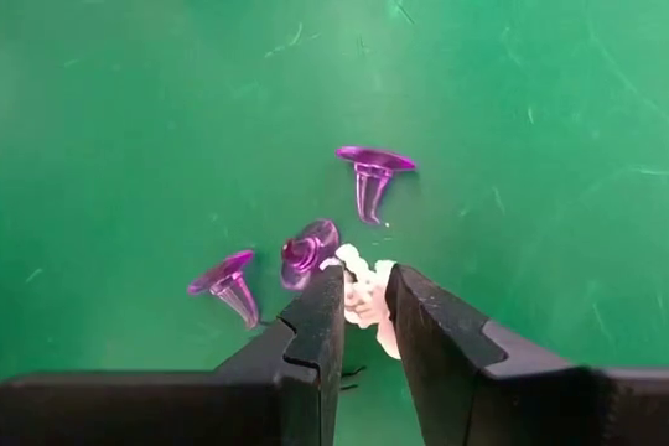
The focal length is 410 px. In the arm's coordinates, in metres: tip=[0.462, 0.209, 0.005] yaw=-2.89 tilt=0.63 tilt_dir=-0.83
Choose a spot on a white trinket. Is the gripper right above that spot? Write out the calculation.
White trinket: at (367, 295)
Going straight down, the gripper lands at: (378, 290)
Gap right in the picture ≈ -0.002 m
Gap up in the picture ≈ -0.001 m
Picture right, in the arm's axes = (cos(yaw), sin(yaw)) = (cos(-2.89), sin(-2.89)) = (-0.969, -0.249)
Picture up, in the arm's axes = (-sin(yaw), cos(yaw)) = (0.249, -0.969)
Move = gap right · picture right + gap up · picture up = -0.002 · (-0.969, -0.249) + (-0.001) · (0.249, -0.969) = (0.002, 0.001) m
Goal = tip + move = (0.462, 0.209) + (0.002, 0.001) = (0.464, 0.210) m
Distance to move = √(0.002² + 0.001²) = 0.002 m
Lined up (within 0.02 m)? 0.002 < 0.02, so yes
